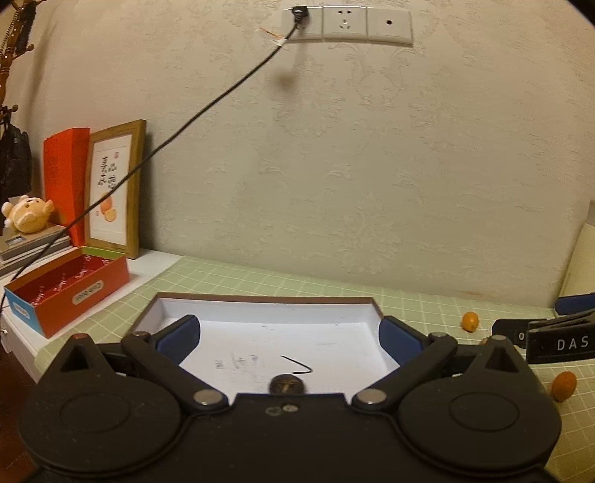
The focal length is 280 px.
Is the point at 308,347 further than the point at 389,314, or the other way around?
the point at 389,314

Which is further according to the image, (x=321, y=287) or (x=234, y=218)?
(x=234, y=218)

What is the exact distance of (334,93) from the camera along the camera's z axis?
45.8cm

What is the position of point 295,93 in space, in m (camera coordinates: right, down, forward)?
(0.006, -0.308, 0.477)

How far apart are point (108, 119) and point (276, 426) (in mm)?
890

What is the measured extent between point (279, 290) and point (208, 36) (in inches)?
23.29

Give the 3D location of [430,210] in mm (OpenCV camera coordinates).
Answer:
(262, -78, 477)

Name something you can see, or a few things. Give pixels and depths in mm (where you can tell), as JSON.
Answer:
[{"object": "plush toy", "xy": [28, 216]}, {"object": "small dark round fruit", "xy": [287, 385], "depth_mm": 262}, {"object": "open red box", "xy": [70, 290], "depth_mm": 345}, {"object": "black cable", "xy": [186, 126]}]

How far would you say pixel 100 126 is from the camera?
0.631 m

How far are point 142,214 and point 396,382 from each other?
0.761 meters

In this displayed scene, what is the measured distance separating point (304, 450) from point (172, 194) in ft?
2.223

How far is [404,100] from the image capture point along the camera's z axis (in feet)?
1.398

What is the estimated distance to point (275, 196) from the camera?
557 mm

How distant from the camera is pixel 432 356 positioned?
77 millimetres

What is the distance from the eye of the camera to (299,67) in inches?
17.95

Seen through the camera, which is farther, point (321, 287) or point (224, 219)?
point (224, 219)

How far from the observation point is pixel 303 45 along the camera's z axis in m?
0.436

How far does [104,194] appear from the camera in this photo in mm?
617
